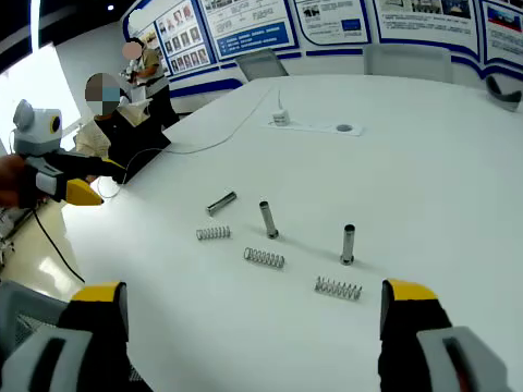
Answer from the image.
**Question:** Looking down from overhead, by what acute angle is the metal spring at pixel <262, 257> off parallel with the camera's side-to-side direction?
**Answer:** 24°

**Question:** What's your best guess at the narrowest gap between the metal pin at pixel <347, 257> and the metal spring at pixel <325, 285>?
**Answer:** 1.0 in

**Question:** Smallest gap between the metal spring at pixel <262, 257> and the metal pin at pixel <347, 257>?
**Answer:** 2.7 in

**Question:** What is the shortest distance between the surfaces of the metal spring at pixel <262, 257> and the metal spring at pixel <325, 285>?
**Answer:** 2.0 in

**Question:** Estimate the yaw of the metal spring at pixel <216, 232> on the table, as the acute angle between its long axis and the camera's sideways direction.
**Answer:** 0°

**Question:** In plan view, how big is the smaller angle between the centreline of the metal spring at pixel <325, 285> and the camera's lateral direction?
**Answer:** 25°

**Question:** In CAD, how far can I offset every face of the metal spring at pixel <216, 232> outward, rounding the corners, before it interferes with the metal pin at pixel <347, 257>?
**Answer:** 6.3 in

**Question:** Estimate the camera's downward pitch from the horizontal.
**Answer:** 38°

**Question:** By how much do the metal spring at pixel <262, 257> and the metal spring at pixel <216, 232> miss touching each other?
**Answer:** 1.7 in

